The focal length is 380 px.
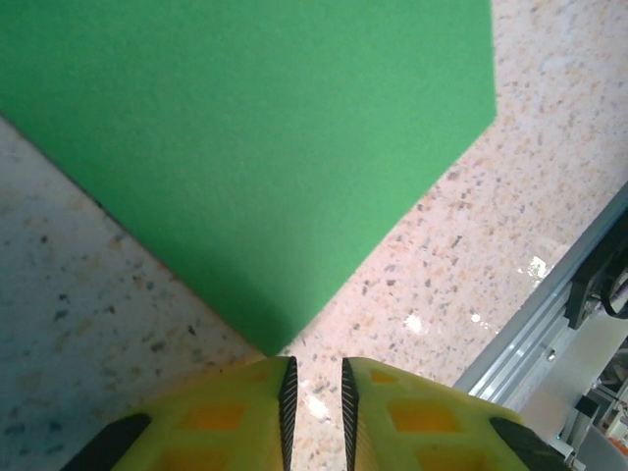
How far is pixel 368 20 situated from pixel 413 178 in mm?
43

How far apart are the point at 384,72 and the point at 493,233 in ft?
0.313

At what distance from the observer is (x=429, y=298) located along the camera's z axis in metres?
0.138

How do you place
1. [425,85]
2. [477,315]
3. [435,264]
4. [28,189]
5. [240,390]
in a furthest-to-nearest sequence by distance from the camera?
[477,315], [435,264], [425,85], [240,390], [28,189]

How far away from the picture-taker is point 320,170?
8.2 cm

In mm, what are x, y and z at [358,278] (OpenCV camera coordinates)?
(12, 12, 106)

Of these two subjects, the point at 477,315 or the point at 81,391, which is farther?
the point at 477,315

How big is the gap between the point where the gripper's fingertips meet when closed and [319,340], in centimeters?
1.3

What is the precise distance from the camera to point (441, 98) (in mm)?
98

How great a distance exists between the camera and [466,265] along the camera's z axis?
14.7 cm

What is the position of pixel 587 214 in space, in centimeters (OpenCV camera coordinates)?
(16.5, -1.2, 22.8)

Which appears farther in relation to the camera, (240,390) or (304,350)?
(304,350)

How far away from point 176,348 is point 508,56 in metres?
0.118

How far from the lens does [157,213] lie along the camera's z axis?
6.2 centimetres

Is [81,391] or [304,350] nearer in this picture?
[81,391]

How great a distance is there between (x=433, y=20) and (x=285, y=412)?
92 mm

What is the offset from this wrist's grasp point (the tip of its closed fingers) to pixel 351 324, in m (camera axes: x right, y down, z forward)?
(0.010, -0.008, 0.020)

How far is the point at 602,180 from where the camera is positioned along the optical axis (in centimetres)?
22.2

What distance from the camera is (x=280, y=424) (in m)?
0.075

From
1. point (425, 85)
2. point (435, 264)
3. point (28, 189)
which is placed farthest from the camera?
point (435, 264)

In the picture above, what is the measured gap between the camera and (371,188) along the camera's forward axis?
0.094 m

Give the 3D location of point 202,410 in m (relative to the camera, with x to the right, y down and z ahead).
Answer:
(-0.020, 0.032, 0.068)

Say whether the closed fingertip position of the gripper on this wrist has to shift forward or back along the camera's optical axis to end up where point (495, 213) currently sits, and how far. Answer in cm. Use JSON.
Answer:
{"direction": "forward", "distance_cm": 5.2}

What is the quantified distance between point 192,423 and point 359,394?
0.030 meters

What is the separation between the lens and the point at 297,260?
0.288 feet

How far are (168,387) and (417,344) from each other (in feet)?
0.324

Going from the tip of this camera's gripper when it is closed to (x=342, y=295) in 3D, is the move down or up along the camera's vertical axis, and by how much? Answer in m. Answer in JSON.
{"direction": "up", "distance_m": 0.018}
